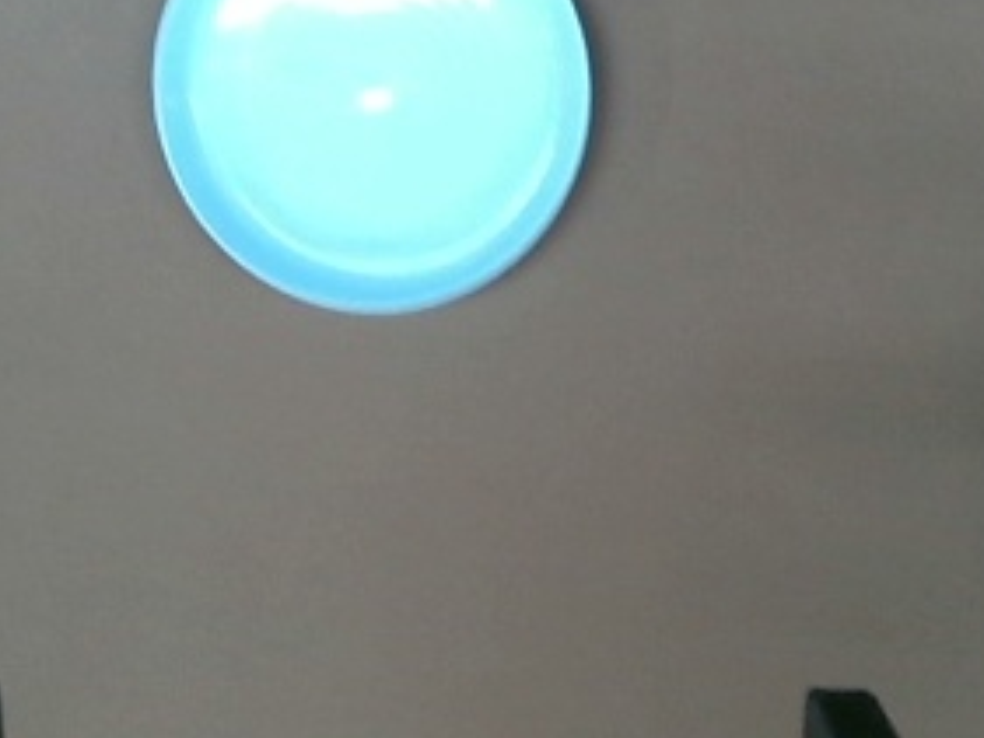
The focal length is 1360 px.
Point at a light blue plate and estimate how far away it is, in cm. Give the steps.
Pixel: (372, 43)
Edges: (155, 87), (590, 87)
Size in the image = 590 - 155 = 435 px
Actual size ≈ 18.4 cm
Distance = focal length * actual size / size in the image = 1360 * 18.4 / 435 = 57.5 cm
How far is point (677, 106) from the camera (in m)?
0.56
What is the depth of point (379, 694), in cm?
62.2
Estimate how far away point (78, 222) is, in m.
0.61
